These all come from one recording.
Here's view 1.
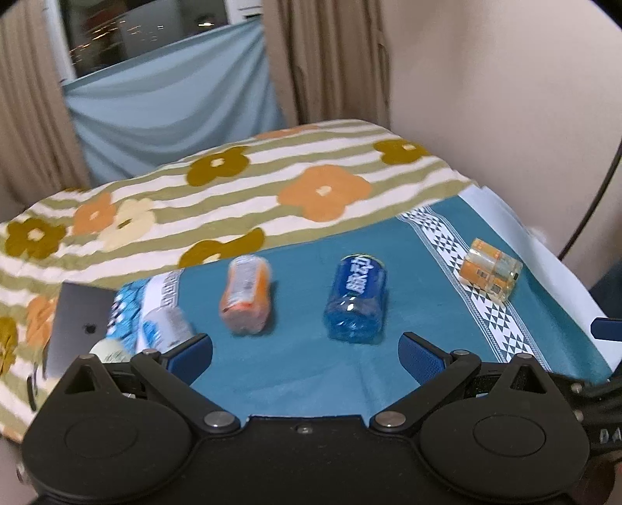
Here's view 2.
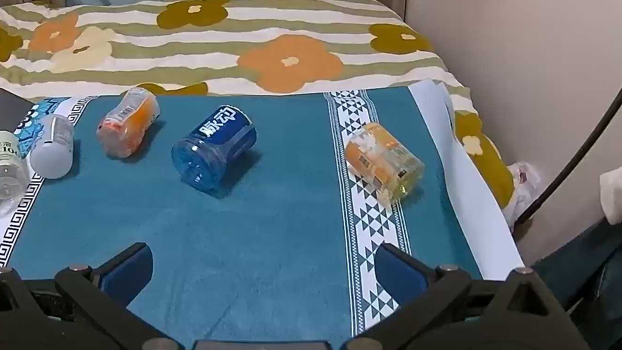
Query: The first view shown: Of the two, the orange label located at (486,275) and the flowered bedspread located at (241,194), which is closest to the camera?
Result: The orange label
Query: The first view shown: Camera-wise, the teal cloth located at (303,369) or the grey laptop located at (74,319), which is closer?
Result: The teal cloth
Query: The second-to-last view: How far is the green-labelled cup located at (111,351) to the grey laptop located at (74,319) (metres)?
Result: ~0.402 m
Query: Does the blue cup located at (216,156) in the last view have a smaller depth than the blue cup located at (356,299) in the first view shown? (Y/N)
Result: N
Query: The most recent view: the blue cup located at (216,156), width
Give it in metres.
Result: ~0.057 m
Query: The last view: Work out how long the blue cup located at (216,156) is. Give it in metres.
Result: ~0.107 m
